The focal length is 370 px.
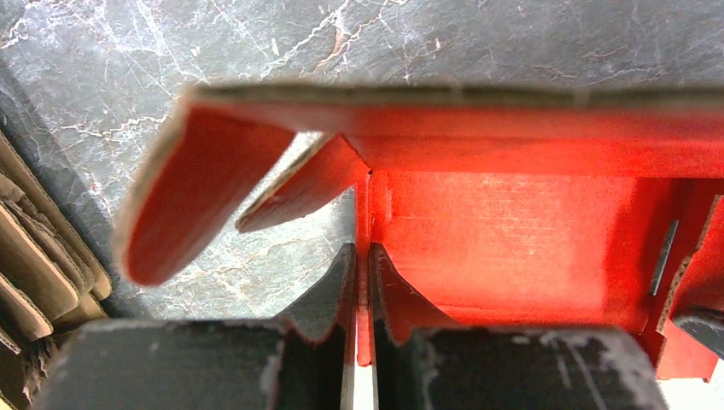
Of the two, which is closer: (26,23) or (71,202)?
(26,23)

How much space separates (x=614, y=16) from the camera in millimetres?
123

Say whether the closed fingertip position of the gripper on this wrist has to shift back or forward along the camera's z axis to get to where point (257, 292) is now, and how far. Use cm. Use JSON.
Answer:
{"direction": "forward", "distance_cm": 2.1}

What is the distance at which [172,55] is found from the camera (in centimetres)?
13.7

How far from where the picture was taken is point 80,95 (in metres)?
0.14

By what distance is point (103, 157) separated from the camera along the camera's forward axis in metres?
0.15

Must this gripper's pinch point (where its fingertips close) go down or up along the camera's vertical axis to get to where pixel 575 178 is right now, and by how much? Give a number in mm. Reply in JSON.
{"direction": "up", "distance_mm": 29}

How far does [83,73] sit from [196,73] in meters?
0.05

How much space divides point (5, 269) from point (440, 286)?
170 millimetres

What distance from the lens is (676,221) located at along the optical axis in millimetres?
139

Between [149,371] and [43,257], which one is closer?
[149,371]

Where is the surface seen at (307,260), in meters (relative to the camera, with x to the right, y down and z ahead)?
(-0.026, 0.024, 0.163)

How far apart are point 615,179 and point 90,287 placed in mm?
220

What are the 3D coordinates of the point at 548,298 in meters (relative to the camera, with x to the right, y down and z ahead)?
(0.077, 0.039, 0.157)

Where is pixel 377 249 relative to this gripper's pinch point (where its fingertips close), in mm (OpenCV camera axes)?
(6, -2, -12)

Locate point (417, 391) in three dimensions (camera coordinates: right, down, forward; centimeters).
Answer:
(0.4, 1.6, 3.2)

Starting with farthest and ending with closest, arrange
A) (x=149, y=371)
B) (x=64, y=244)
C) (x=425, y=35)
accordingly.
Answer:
(x=64, y=244), (x=425, y=35), (x=149, y=371)

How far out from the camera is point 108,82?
0.465 feet

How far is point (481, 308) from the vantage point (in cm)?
16.1

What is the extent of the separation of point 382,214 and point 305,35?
0.239 feet

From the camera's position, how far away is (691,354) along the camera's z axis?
13.8cm

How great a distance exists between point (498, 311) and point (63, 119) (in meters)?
0.20

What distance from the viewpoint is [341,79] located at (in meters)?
0.14

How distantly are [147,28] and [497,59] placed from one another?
0.13 metres

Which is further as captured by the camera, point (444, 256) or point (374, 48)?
point (444, 256)

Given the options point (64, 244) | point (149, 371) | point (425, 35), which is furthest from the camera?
point (64, 244)

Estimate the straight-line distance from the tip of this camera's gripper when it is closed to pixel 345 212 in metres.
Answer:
0.02
